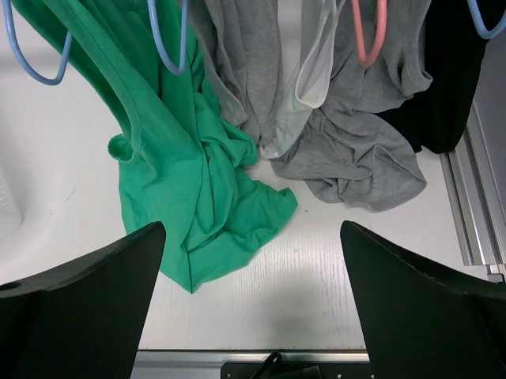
Using the black garment seen at (431, 120) as the anchor, say whether the grey fabric seen at (234, 35) is right or left of it in the image.
Answer: Left
To widen the gripper's gap from the white garment seen at (306, 91), is a move to the left or to the right needed?
Answer: Left
Should the grey fabric seen at (234, 35) go down or up in the frame in order to reach the black garment seen at (431, 120)?
Answer: Down
With a forward move of 10 cm, do the fingertips end up short of where they'd be level with the black garment seen at (431, 120)? Write 1 for yes and 0 for no.
Answer: 1
